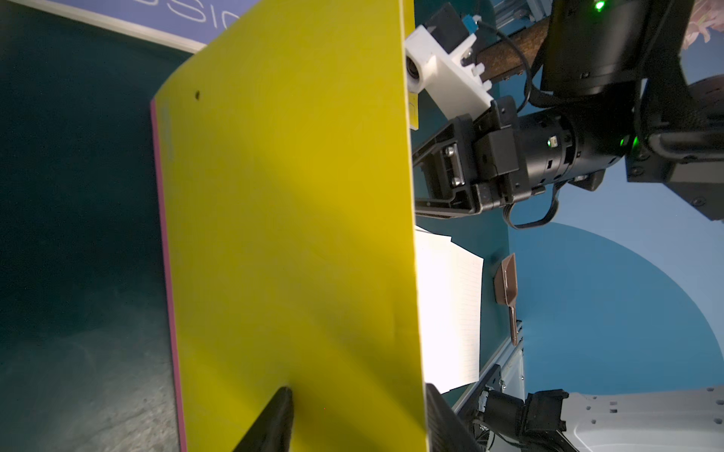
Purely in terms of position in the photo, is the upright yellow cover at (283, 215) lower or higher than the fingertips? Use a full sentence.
The upright yellow cover at (283, 215) is higher in the photo.

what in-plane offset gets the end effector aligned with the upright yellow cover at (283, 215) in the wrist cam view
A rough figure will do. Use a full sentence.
Pointing the fingers straight at the upright yellow cover at (283, 215) calls for a shift of 3 centimetres to the left and 6 centimetres up.

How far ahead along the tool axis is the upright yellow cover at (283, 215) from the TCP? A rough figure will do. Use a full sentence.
The forward offset of the upright yellow cover at (283, 215) from the gripper's fingertips along the gripper's axis is 2 centimetres.

